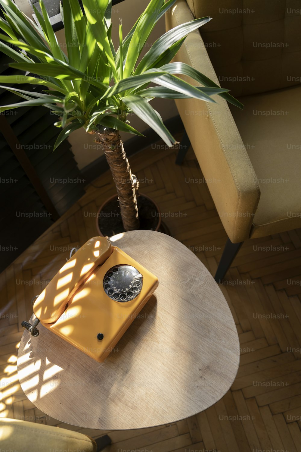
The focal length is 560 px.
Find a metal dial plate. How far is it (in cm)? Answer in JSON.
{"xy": [122, 283], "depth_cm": 116.7}
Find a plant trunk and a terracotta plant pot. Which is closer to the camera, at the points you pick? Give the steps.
Plant trunk: at (121, 176), depth: about 131.3 cm
Terracotta plant pot: at (114, 216), depth: about 160.8 cm
Comparison: 131.3 < 160.8
Closer to the camera: plant trunk
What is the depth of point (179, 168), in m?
1.827
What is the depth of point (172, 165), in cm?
183.7
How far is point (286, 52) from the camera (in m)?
1.418
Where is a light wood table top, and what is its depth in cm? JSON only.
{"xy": [146, 353], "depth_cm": 115.1}
